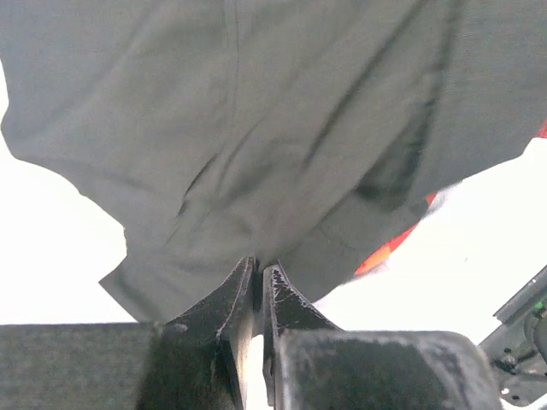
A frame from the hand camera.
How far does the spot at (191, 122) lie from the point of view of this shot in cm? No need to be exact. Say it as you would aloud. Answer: Twenty-four centimetres.
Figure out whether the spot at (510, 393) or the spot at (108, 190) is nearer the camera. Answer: The spot at (108, 190).
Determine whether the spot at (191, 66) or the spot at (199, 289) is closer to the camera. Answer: The spot at (191, 66).
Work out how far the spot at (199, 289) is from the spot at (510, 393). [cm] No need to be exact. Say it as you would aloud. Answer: Thirty-one centimetres.
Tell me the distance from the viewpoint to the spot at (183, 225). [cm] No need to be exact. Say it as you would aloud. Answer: Twenty-seven centimetres.
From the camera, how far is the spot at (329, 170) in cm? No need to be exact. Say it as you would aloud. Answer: Twenty-three centimetres.
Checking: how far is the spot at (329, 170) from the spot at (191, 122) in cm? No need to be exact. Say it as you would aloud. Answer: Ten centimetres.
